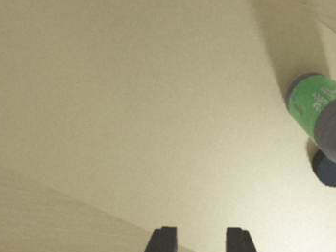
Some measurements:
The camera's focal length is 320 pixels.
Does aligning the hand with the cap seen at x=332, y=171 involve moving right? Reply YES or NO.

YES

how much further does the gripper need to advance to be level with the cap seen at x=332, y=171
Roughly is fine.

0.20 m

